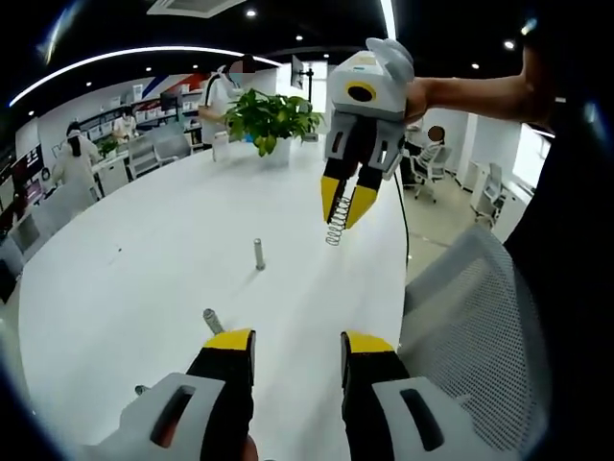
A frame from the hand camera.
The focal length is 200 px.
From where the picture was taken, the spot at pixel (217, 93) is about 1.103 m away.
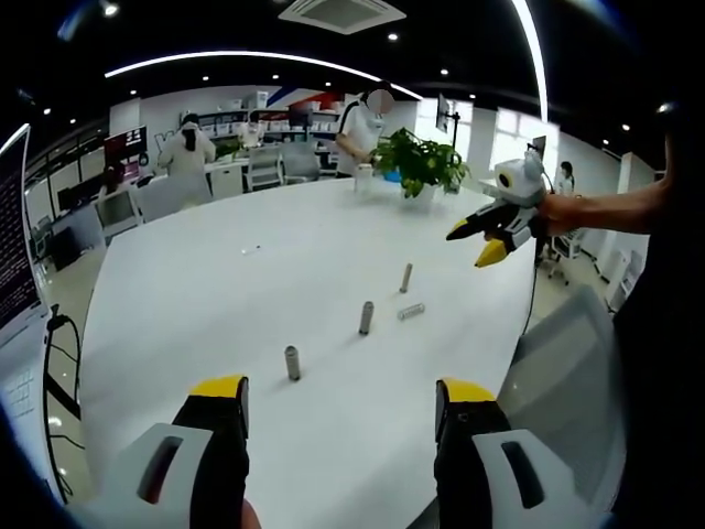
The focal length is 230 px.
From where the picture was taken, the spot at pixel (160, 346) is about 0.271 m away.
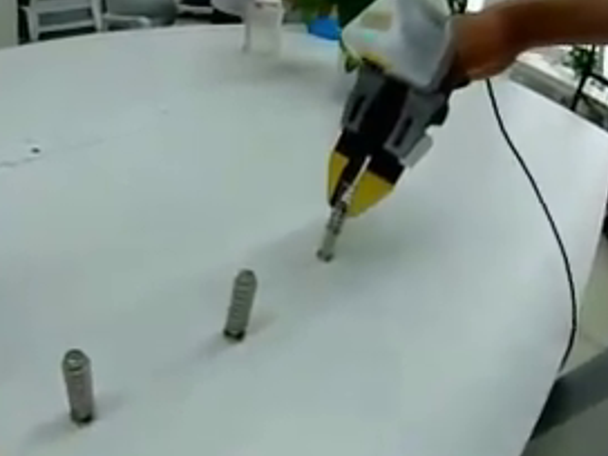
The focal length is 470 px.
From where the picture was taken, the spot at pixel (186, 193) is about 0.490 m away.
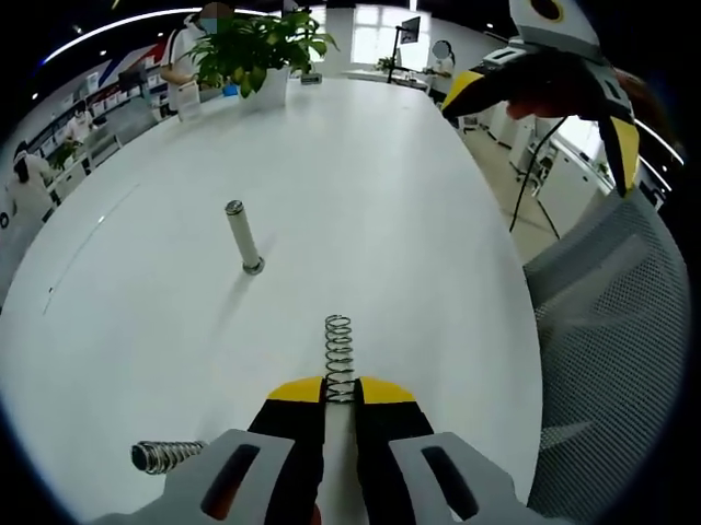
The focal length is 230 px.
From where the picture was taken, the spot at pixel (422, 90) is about 2.116 m away.
